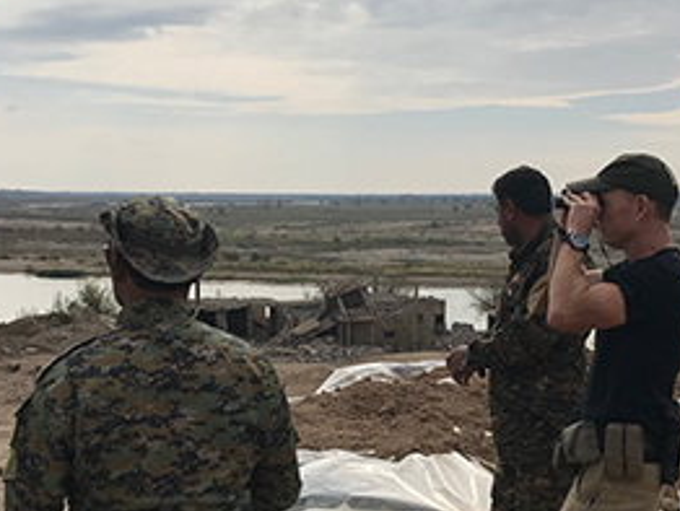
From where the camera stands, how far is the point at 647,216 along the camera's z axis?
3.01 meters

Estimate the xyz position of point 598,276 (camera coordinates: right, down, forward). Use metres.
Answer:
(0.69, 0.06, 3.01)

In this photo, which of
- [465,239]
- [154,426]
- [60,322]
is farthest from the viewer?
[465,239]

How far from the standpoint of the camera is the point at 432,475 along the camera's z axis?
5.34 meters

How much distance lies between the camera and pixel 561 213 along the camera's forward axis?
3.09 meters

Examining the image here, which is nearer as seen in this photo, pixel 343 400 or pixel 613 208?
pixel 613 208

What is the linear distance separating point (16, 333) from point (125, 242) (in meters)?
18.1

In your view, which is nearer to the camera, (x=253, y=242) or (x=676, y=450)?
(x=676, y=450)

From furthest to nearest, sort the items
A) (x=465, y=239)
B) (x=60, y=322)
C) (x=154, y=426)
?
(x=465, y=239) > (x=60, y=322) > (x=154, y=426)

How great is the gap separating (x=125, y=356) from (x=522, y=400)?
1.63 metres

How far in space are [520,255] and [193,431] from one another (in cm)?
168

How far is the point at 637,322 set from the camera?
2951 millimetres

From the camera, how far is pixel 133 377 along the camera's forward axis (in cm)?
263

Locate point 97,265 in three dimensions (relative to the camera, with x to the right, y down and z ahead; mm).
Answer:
(-11905, 556, 57254)

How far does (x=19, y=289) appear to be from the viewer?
45.1 meters

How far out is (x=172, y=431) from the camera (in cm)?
264

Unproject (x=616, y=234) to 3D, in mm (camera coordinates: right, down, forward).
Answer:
(743, -55, 3035)

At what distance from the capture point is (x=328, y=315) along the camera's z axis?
22123 millimetres

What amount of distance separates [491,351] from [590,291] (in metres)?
1.01

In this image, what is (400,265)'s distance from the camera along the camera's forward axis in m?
55.6

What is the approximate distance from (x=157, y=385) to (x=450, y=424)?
4283 mm

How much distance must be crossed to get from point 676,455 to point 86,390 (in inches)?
60.3

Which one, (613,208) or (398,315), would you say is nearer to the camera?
(613,208)
